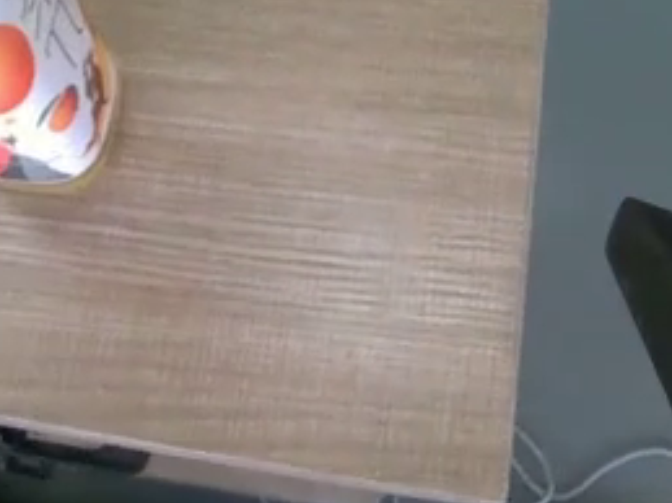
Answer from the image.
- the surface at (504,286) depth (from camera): 31.4 centimeters
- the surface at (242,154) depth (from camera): 33.2 centimeters
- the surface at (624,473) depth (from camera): 100.2 centimeters
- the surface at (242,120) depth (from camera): 33.7 centimeters
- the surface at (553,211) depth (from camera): 110.0 centimeters
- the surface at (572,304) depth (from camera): 106.0 centimeters
